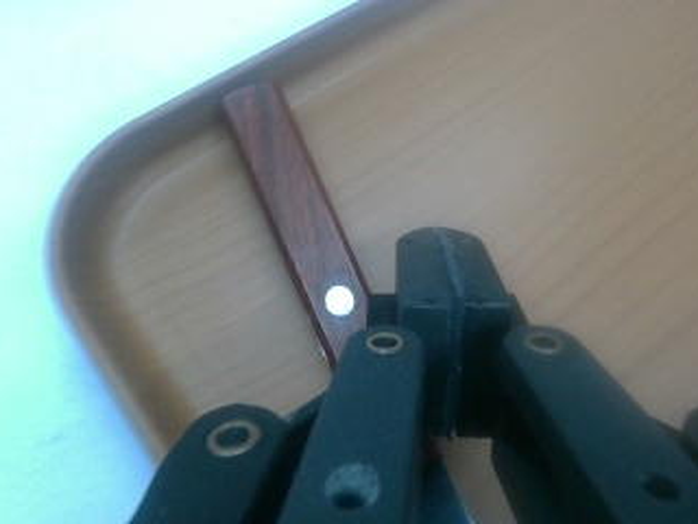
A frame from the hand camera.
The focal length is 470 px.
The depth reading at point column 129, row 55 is 14.3 centimeters.
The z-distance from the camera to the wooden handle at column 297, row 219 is 9.7 centimeters.
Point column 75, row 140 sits 13.1 centimeters from the camera.
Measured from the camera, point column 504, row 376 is 7.0 centimeters away.
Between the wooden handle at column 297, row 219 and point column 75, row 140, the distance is 7.5 centimeters.
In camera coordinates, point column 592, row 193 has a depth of 12.5 centimeters.
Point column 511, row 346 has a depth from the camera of 7.2 centimeters.
